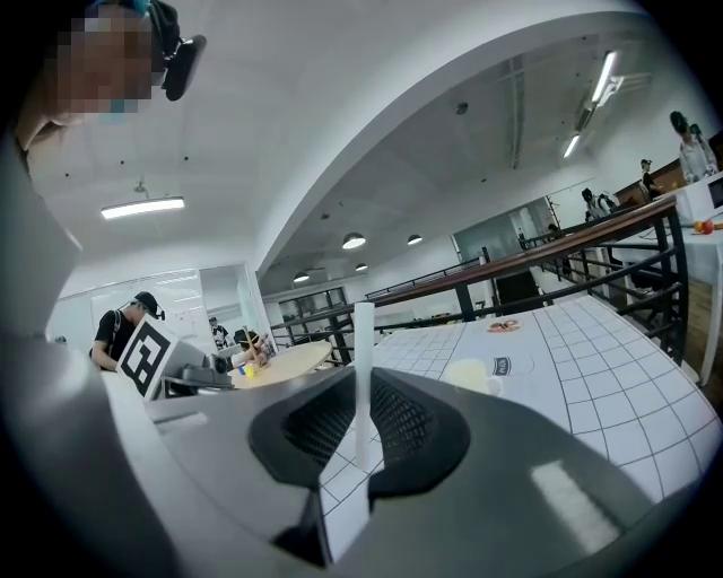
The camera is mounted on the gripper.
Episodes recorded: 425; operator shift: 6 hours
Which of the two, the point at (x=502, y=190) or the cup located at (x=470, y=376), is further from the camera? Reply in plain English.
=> Probably the point at (x=502, y=190).
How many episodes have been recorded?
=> 425 episodes have been recorded.
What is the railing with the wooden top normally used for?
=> Keeping people from falling
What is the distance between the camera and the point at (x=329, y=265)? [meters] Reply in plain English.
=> The point at (x=329, y=265) sits about 5.76 metres away.
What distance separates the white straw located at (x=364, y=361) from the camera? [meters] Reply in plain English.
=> 0.11 metres or so.
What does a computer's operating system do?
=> It manages the computer's hardware and lets other programs run on it.
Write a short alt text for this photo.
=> A fisheye view from a gripper holding a thin white stick in a bright white room with people working at tables.
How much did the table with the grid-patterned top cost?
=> Can't tell from the photo
